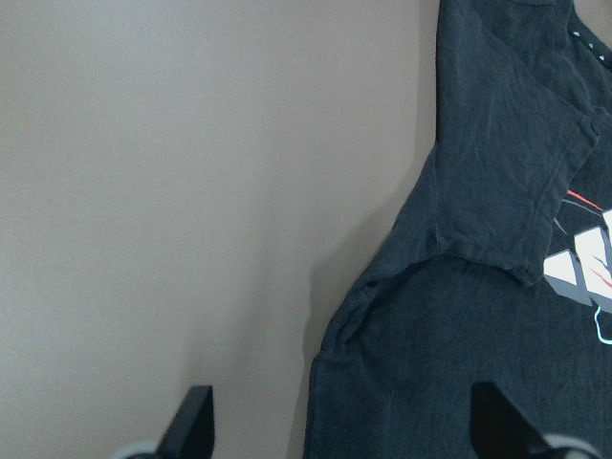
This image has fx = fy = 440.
**How far does the spot at (122,289) lie from the point of view of this shot? (Unit: centimetres) Tell me briefly.**
The spot at (122,289) has a depth from the camera of 20.4 cm.

**Depth to the spot at (541,360), please. (Unit: centimetres) Tell me briefly.**
Looking through the camera, the spot at (541,360) is about 31.8 cm away.

**Less than 20 cm between the lens and the spot at (267,57)? Reply YES or NO.**
NO.

**Could you estimate how far the spot at (471,115) is from the camera? (Unit: centimetres) Tell me briefly.**
The estimated depth of the spot at (471,115) from the camera is 34.9 cm.

